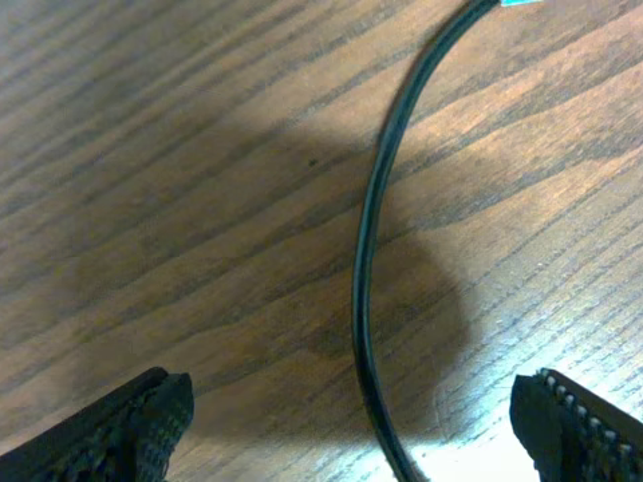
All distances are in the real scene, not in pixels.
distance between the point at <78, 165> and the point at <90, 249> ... 0.9 inches
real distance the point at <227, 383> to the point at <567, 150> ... 4.5 inches
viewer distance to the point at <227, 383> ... 4.7 inches
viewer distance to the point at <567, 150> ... 4.6 inches
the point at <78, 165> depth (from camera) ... 4.9 inches
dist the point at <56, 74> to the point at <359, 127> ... 3.4 inches
